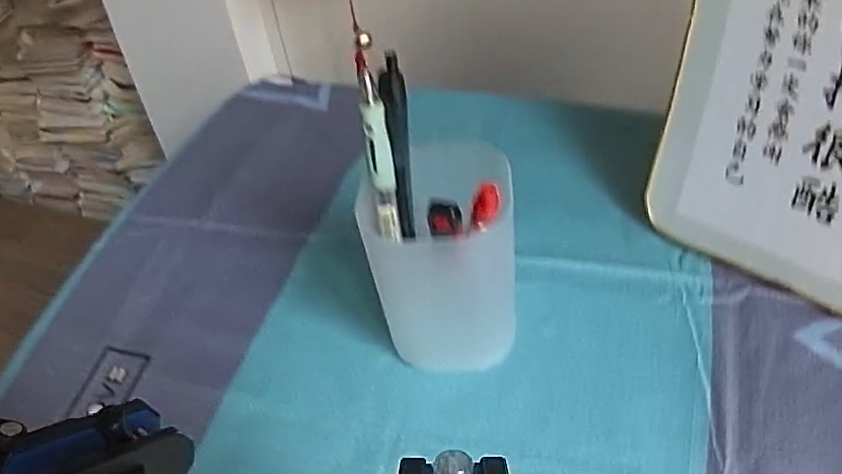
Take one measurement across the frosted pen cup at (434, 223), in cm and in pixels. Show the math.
Actual span ~ 11.4 cm
Opposite edges: (433, 143), (437, 370)
Span in pixels = sqrt((437 - 433)**2 + (370 - 143)**2) = 227 px
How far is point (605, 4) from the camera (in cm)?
59.1
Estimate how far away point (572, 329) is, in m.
0.334
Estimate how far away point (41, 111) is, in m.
1.097
